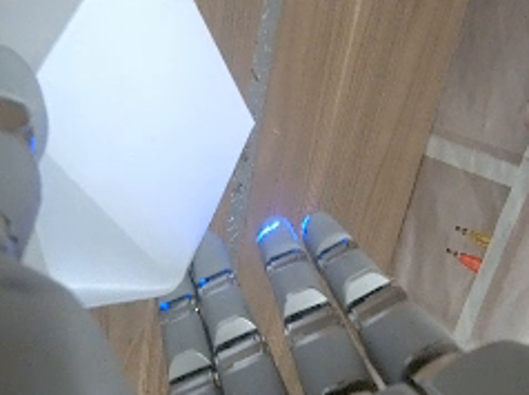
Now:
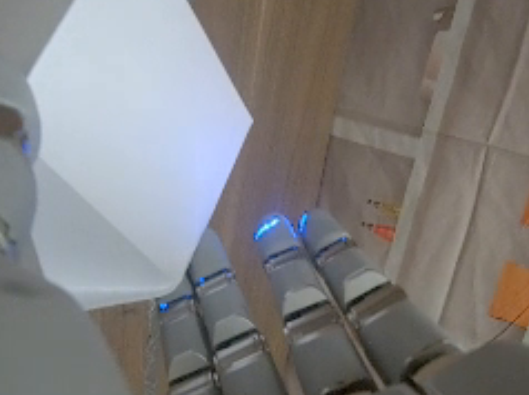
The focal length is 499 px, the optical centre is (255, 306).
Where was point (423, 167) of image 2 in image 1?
[519, 198]
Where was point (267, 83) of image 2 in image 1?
[353, 100]
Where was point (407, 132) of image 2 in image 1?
[506, 158]
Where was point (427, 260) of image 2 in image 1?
[513, 298]
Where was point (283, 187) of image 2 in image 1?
[365, 205]
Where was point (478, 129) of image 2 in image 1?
out of view
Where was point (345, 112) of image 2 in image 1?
[441, 131]
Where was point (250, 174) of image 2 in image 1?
[327, 190]
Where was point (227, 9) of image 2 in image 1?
[314, 28]
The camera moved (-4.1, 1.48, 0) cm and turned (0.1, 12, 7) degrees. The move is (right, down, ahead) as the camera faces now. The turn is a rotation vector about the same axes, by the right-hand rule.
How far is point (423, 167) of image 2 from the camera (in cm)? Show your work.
Match in image 1: (519, 198)
Lens distortion: small, but non-square pixels can throw off triangulation
Estimated depth ≈ 53.4 cm
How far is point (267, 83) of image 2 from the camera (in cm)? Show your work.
Match in image 1: (353, 100)
Lens distortion: small, but non-square pixels can throw off triangulation
Estimated depth ≈ 47.6 cm
